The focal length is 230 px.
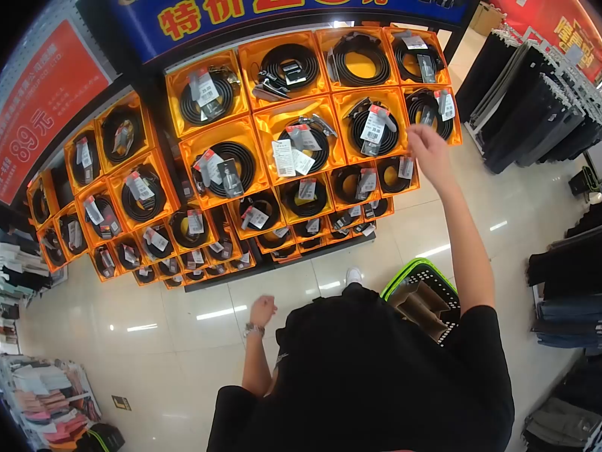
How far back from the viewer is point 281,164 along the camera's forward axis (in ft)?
1.44

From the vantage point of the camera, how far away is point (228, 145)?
0.42 metres

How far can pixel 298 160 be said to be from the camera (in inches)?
17.14

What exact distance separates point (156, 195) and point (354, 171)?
537 mm

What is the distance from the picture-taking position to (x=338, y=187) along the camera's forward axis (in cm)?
69.4

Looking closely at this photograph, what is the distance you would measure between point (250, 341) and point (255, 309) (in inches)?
4.16

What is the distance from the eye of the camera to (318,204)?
2.338ft

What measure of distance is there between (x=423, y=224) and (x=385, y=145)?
4.527 feet

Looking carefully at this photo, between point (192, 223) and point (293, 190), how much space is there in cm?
33.1

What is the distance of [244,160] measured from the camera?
0.43m

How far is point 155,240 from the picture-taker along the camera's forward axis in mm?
666

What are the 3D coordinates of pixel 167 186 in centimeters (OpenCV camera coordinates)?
(-29.0, -8.6, 43.7)

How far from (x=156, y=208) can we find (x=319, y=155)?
369 mm

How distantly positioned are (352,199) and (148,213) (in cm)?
56.8

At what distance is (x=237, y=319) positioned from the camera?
1482 millimetres

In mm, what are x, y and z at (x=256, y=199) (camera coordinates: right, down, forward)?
(-137, -80, 699)

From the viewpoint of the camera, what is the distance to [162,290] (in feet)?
5.05

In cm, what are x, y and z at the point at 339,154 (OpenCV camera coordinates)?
(7.3, -14.0, 43.9)
